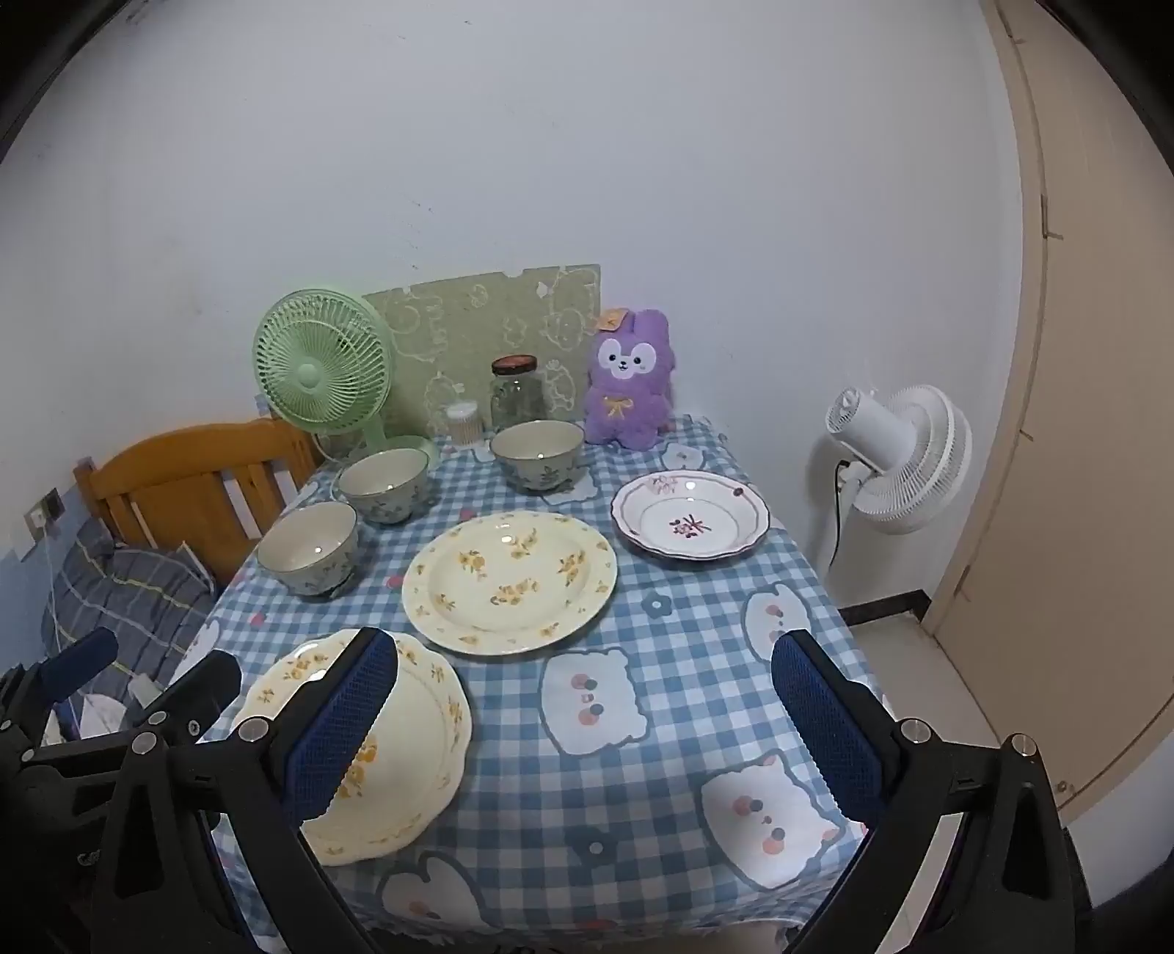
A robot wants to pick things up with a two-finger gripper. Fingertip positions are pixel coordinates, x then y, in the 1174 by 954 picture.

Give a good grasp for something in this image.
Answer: [[720, 536], [771, 561]]

